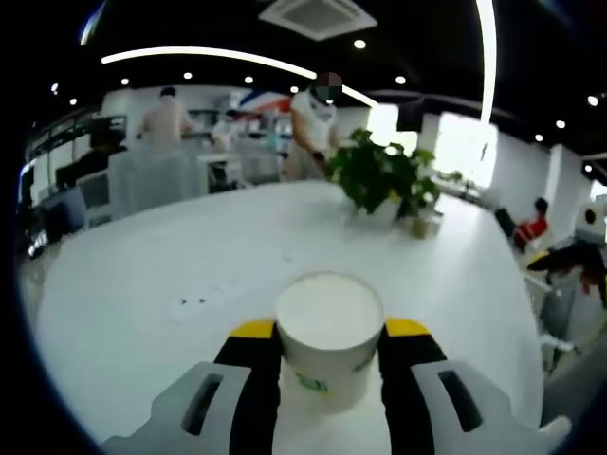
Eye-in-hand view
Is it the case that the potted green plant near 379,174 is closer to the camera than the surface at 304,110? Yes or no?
Yes
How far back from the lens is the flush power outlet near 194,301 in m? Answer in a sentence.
As far as I can tell, the flush power outlet near 194,301 is 0.269 meters from the camera.
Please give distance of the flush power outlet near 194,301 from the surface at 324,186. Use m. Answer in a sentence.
From the flush power outlet near 194,301 to the surface at 324,186 it is 0.953 meters.
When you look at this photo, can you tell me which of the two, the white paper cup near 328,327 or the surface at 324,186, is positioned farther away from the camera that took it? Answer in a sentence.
From the camera's viewpoint, the farther of the white paper cup near 328,327 and the surface at 324,186 is the surface at 324,186.
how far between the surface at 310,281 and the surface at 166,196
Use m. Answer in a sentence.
The actual distance between the surface at 310,281 and the surface at 166,196 is close to 0.856 meters.
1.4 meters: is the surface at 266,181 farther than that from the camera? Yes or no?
Yes
